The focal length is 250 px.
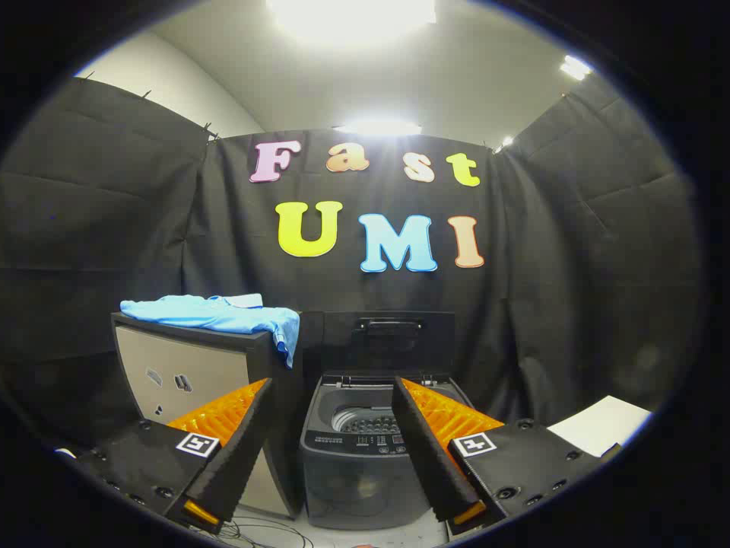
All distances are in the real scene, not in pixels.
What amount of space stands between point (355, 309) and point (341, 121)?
2.30 meters

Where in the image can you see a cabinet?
(181, 373)

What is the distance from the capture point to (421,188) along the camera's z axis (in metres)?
1.21

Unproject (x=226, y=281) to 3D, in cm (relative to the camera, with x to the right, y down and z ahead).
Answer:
(-63.5, 3.3, 102.7)

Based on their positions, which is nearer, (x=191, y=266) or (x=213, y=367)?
(x=213, y=367)

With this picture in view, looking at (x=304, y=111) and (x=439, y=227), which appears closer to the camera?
(x=439, y=227)

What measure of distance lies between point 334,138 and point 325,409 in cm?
151.5

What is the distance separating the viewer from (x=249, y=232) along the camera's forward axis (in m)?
1.09

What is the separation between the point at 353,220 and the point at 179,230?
0.86m

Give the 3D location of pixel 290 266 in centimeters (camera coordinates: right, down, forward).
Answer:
(-34.4, -4.0, 111.3)

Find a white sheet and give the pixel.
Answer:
(599,426)

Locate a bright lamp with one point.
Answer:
(352, 15)

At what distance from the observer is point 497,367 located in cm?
107.8

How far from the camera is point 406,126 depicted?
222.0 cm

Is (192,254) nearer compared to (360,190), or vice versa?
(192,254)

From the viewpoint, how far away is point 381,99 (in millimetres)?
1817

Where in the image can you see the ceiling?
(455, 68)

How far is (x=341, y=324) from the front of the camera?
0.64 meters

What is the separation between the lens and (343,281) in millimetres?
1102

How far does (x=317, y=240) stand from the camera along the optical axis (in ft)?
3.75

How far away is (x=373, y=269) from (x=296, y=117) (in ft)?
7.19
